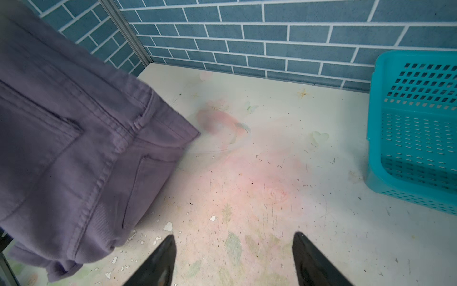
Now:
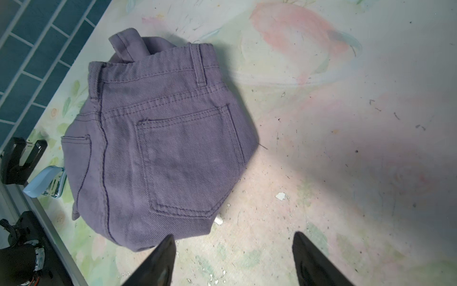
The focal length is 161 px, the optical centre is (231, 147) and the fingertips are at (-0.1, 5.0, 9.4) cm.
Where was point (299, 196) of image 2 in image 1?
[223, 216]
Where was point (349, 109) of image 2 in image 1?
[247, 161]
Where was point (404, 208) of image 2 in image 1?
[277, 211]
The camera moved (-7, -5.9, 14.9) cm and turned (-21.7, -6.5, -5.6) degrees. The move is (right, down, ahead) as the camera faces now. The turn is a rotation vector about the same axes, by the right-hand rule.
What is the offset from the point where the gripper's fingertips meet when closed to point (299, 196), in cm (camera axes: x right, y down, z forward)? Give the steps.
Same point in image 1: (223, 216)
Lens distortion: small
Corrected for the turn = (223, 216) rotated by (21.7, 6.5, 5.6) degrees = (238, 151)
Parallax in x = 238 − 299 = -61 px
Pixels from centre = 238 − 231 = 7 px
Depth = (focal length × move right − pixels from centre × move ahead) / parallax = (161 × (-7) − 7 × 14.9) / (-61) = (-1127 − 104.3) / (-61) = -1231.3 / (-61) = 20.2 cm
Right of the camera ≈ 8.5 cm
Down from the camera ≈ 5.7 cm
From the fingertips = (right, down, depth) − fingertips = (8.5, 5.7, 20.2) − (-0.1, 5.0, 9.4) = (8.6, 0.7, 10.8) cm
Is that point where the fingertips would close? no
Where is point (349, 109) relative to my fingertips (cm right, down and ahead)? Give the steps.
Same point in image 1: (247, 161)
Lens distortion: small
Corrected for the turn = (247, 161) rotated by (21.7, 6.5, 5.6) degrees = (269, 101)
Parallax in x = 269 − 349 = -80 px
Pixels from centre = 269 − 231 = 38 px
Depth = (focal length × move right − pixels from centre × move ahead) / parallax = (161 × (-7) − 38 × 14.9) / (-80) = (-1127 − 566.2) / (-80) = -1693.2 / (-80) = 21.2 cm
Right of the camera ≈ 15.6 cm
Down from the camera ≈ -4.7 cm
From the fingertips = (right, down, depth) − fingertips = (15.6, -4.7, 21.2) − (-0.1, 5.0, 9.4) = (15.7, -9.7, 11.8) cm
Is that point where the fingertips would close? no
